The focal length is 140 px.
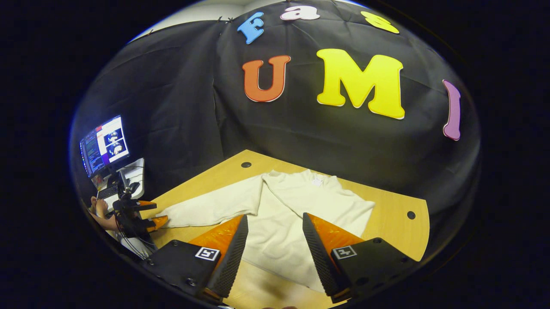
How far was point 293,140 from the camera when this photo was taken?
681mm

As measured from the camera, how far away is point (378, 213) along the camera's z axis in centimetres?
37.0

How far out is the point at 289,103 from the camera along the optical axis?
0.601 meters

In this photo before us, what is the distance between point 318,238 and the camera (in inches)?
3.58

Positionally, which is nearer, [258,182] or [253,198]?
[253,198]

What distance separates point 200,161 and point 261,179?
0.662 m

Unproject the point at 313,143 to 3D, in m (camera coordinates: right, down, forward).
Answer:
(0.176, -0.078, 0.627)

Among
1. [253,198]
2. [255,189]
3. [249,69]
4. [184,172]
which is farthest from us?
[184,172]

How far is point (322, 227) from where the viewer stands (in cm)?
11.0

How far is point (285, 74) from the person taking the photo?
53.6 centimetres

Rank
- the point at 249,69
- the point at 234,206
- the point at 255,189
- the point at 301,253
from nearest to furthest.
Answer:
1. the point at 301,253
2. the point at 234,206
3. the point at 255,189
4. the point at 249,69

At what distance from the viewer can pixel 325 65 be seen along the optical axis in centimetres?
42.1

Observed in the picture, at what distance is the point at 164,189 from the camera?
87.9 cm

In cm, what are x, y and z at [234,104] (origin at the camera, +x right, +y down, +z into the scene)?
(-26.2, -39.2, 79.2)

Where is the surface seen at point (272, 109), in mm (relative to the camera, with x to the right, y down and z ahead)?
(-17, -283, 668)

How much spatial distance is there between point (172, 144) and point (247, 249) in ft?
3.102

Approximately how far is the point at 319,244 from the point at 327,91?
22.91 inches

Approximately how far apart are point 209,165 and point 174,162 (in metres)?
0.302

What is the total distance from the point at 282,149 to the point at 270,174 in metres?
0.213

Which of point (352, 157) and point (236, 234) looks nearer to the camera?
point (236, 234)

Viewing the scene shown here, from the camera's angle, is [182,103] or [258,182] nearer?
[258,182]

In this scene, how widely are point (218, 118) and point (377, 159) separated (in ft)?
3.357

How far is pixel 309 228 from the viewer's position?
0.117 m
